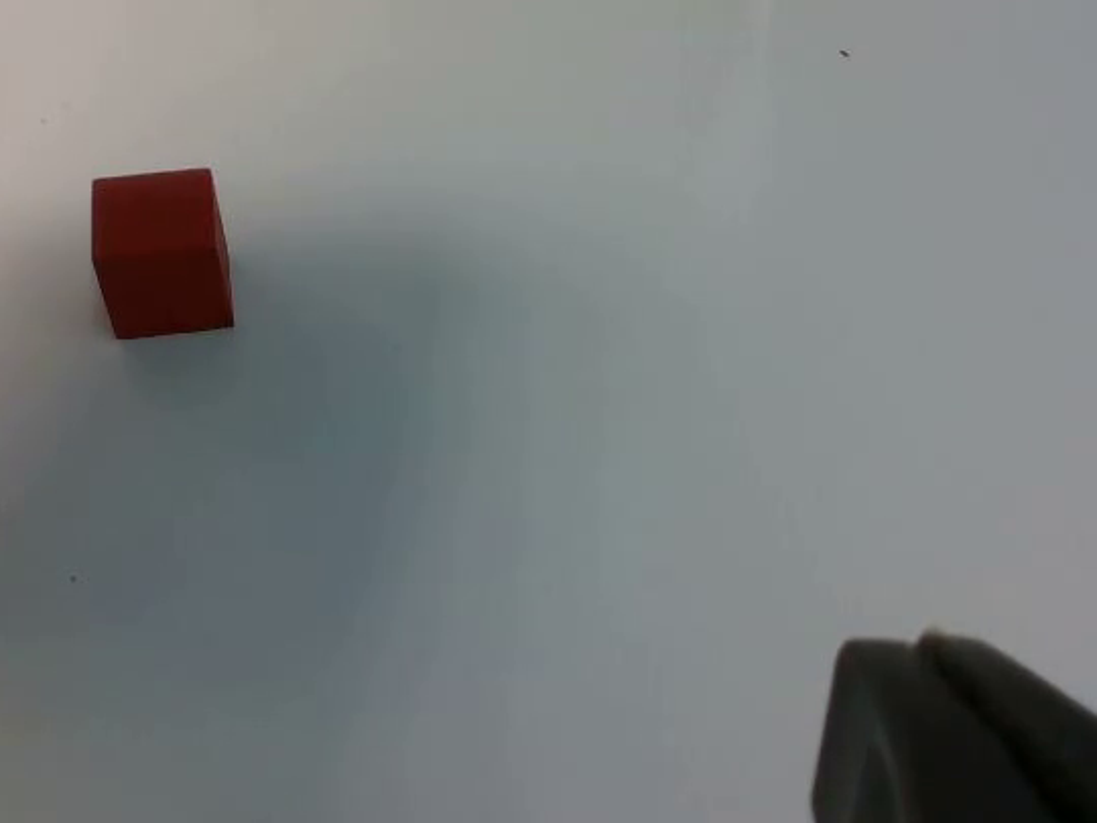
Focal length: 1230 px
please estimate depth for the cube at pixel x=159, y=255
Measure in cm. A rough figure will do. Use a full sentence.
From the lens, the cube at pixel x=159, y=255 is about 49cm away.
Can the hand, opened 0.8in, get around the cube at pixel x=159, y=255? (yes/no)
no
